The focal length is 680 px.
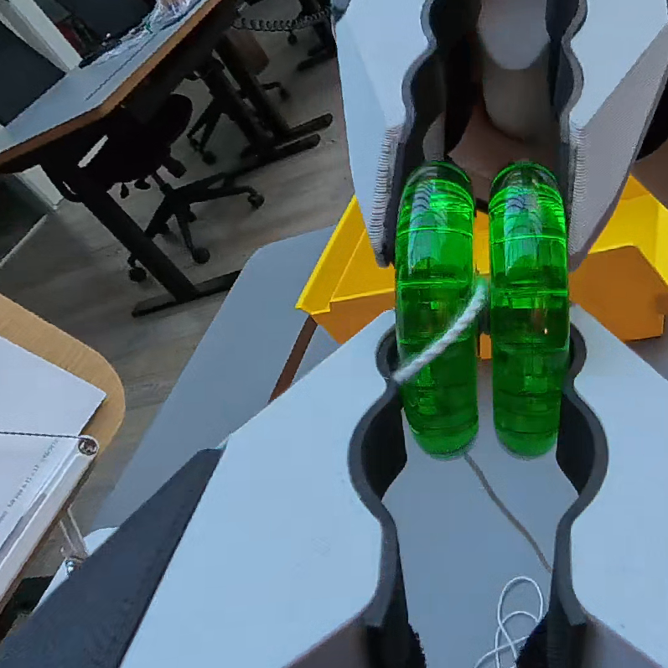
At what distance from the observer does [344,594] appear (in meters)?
0.074

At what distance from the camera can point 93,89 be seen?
8.427 ft

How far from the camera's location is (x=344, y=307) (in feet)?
1.799

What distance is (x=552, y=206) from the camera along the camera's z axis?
0.358 ft

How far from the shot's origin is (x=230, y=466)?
0.096 metres

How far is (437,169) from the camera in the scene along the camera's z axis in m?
0.120

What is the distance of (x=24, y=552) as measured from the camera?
46.7cm

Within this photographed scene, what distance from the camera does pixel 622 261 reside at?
0.414m
